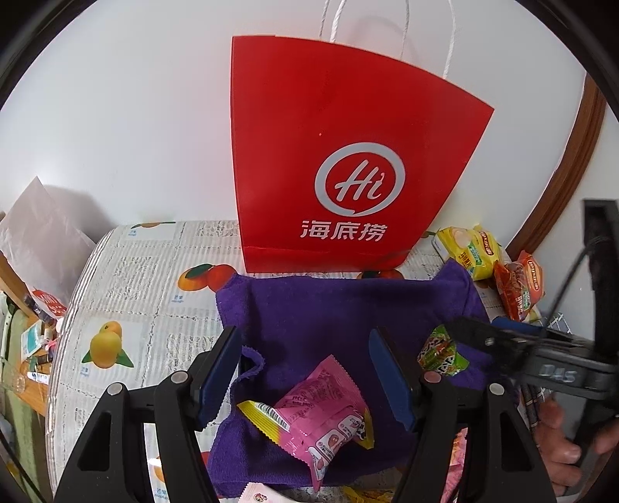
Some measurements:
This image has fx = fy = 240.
sensor-to-purple towel at (329, 310) distance:
0.272 m
depth of the red paper bag at (341, 155):
0.176 m
the fruit-print tablecloth at (128, 310) distance from viewpoint:
0.241 m
the pink snack packet at (329, 414) depth:
0.155 m
the spot at (284, 363) depth:
0.232 m
lens-to-green snack packet at (441, 352) distance:
0.211 m
the spot at (359, 83) observed depth:
0.124 m
further back: the spot at (322, 466) or the spot at (169, 111):
the spot at (169, 111)
